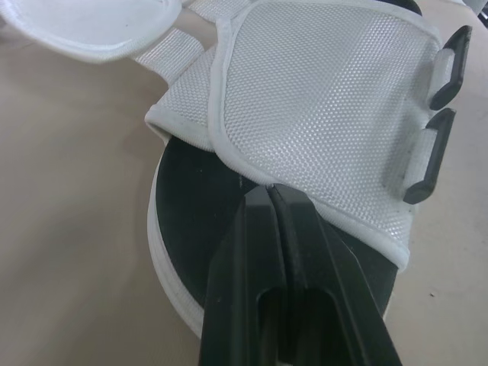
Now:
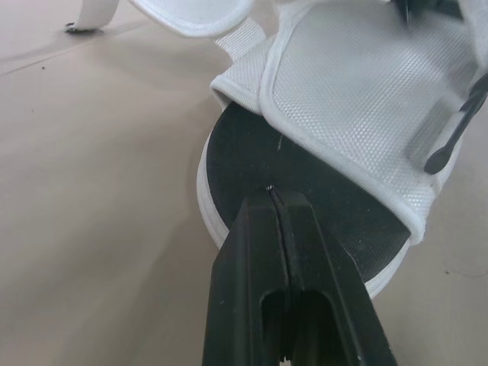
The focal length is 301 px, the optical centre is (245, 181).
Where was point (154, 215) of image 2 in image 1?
[99, 275]
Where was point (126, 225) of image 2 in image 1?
[67, 293]
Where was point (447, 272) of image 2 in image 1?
[430, 297]
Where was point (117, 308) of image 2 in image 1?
out of view
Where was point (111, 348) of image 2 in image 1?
out of view
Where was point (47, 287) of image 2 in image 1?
out of view
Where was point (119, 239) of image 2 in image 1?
[58, 314]
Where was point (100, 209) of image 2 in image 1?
[33, 276]
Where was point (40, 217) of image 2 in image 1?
out of view
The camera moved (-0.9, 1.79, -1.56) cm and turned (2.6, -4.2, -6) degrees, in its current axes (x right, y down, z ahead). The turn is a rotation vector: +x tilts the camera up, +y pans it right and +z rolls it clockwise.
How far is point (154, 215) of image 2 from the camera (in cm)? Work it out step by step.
Same point in image 1: (99, 275)
Lens distortion: small
With the camera's turn undone = (99, 275) rotated by (-2.6, 4.2, 6) degrees = (114, 272)
Parallax in y = 272 − 215 = 57 px
Pixels from centre = 272 − 181 = 91 px
Depth = (focal length × move down − pixels from centre × move ahead) / parallax = (301 × 1.79 − 91 × (-1.56)) / 57 = (538.79 − (-141.96)) / 57 = 680.75 / 57 = 11.9 cm
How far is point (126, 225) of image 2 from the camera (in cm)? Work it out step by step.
Same point in image 1: (67, 293)
Lens distortion: small
With the camera's turn undone = (67, 293) rotated by (-2.6, 4.2, 6) degrees = (82, 286)
Parallax in y = 286 − 225 = 61 px
Pixels from centre = 286 − 181 = 105 px
Depth = (focal length × move down − pixels from centre × move ahead) / parallax = (301 × 1.79 − 105 × (-1.56)) / 61 = (538.79 − (-163.8)) / 61 = 702.59 / 61 = 11.5 cm
